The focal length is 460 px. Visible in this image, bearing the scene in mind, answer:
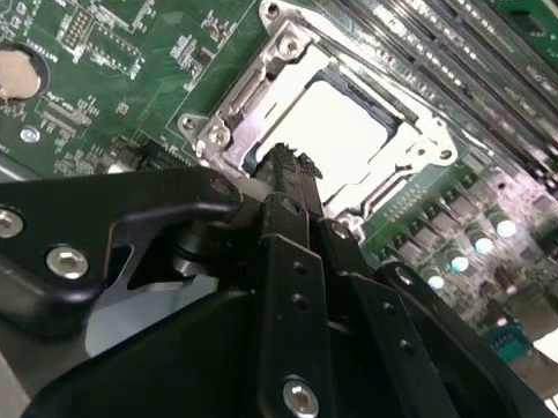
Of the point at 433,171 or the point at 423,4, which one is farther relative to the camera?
the point at 433,171

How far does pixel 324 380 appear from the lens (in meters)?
0.069

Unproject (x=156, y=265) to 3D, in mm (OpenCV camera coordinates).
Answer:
(-28, 13, 105)

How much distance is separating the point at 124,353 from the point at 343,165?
0.467 feet

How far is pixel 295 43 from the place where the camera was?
16.7 centimetres

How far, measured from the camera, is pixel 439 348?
10.3cm

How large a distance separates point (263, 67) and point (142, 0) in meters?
0.051

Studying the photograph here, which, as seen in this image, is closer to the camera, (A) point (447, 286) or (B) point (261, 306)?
(B) point (261, 306)

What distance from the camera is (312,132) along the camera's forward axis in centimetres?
18.3

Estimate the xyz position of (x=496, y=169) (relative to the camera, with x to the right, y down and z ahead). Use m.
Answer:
(0.094, -0.017, 0.203)

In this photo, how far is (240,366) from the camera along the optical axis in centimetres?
7.1

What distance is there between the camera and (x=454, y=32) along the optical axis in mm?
169

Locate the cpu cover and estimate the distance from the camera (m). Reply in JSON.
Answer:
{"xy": [431, 150], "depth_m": 0.191}

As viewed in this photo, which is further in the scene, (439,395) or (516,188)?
(516,188)

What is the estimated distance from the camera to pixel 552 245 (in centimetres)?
21.9

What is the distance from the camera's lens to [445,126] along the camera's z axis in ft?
0.621

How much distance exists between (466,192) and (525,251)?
50mm

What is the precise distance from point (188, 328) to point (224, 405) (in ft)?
0.048
